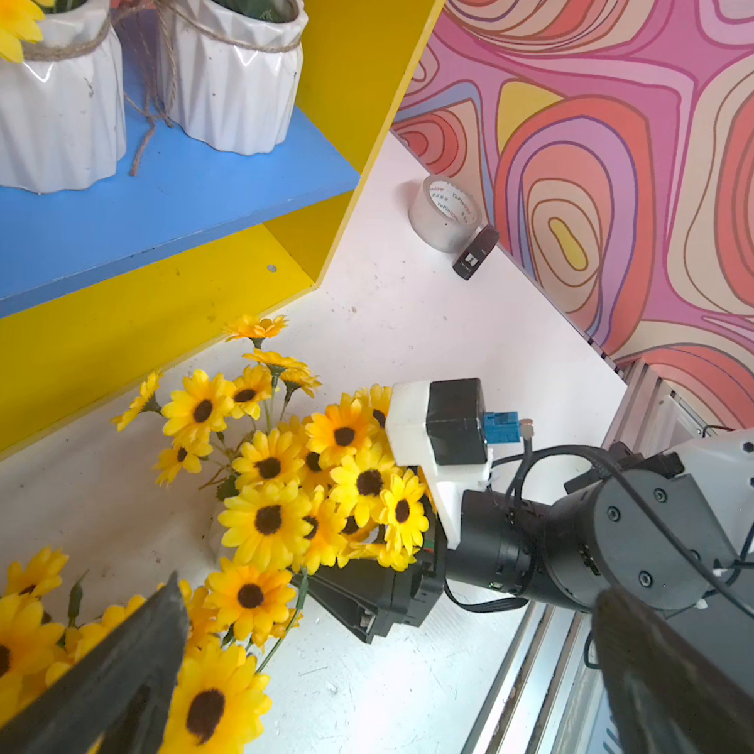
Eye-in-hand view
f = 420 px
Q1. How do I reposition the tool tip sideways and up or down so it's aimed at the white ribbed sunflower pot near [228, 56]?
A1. 0.094 m left, then 0.131 m up.

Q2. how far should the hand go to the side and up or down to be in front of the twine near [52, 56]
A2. 0.145 m left, then 0.120 m up.

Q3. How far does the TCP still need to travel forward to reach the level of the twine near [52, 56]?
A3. 0.158 m.

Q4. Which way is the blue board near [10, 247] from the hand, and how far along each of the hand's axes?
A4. 0.182 m left, then 0.046 m up, then 0.144 m forward.

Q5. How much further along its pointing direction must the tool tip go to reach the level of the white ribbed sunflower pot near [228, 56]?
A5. 0.239 m.

